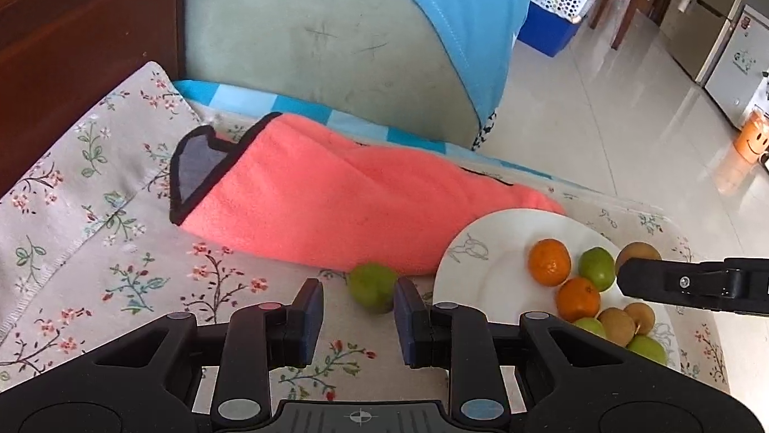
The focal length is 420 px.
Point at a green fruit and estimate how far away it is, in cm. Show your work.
Position in the image: (372, 281)
Opposite edges: (367, 309), (375, 263)
Apparent size = sqrt((375 - 367)**2 + (309 - 263)**2) = 47 px
Actual size ~ 2.8 cm
Depth = focal length * actual size / apparent size = 420 * 2.8 / 47 = 25.0 cm
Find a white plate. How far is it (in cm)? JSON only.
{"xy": [483, 271], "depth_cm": 26.3}
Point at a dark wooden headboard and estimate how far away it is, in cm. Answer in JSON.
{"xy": [29, 28], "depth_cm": 18.1}
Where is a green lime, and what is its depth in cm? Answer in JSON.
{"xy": [646, 344], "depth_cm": 21.7}
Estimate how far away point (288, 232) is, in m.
0.248
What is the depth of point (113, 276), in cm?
21.8
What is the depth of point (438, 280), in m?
0.244
